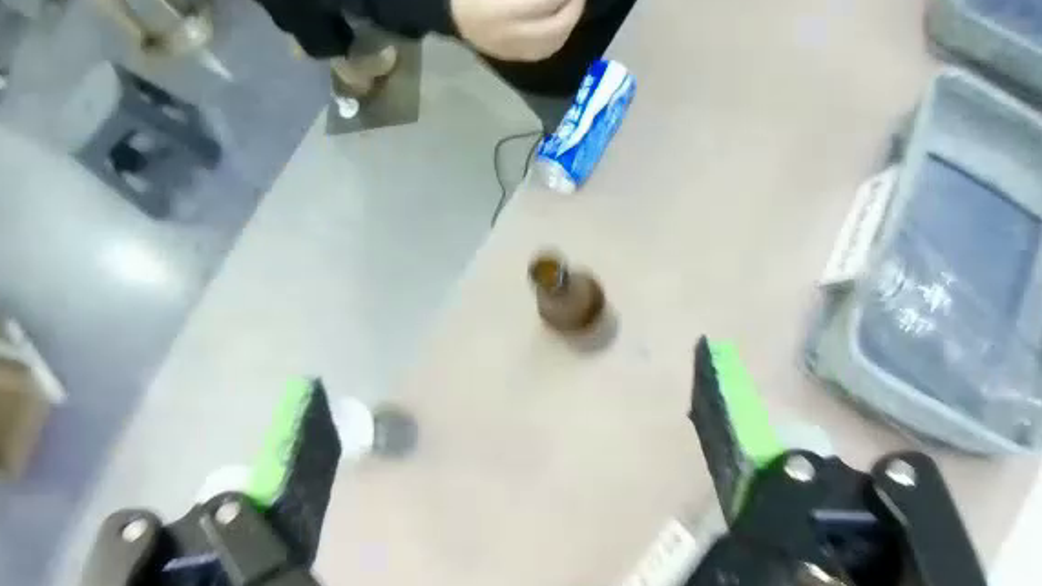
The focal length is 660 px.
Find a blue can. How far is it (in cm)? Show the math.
Pixel: (572, 150)
Edges: (548, 187), (623, 68)
Size in the image = sqrt((623 - 548)**2 + (187 - 68)**2) = 141 px
Physical size ~ 13.7 cm
Distance from the camera = focal length * physical size / size in the image = 660 * 13.7 / 141 = 64.1 cm
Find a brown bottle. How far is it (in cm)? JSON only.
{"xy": [572, 302], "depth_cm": 45.6}
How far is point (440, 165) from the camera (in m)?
1.730
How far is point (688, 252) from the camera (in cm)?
58.4
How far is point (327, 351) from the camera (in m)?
1.605
